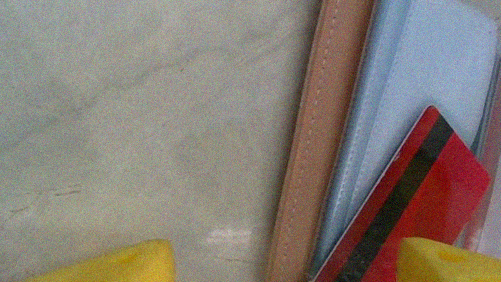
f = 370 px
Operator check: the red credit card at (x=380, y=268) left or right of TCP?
right
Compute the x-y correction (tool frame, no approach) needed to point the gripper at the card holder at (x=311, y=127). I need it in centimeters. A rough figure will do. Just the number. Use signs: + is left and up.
[-1, 2]
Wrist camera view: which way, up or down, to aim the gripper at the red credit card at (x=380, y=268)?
down
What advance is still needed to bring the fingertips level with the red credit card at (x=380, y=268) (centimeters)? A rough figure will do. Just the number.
2
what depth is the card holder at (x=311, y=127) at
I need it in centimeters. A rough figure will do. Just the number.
11
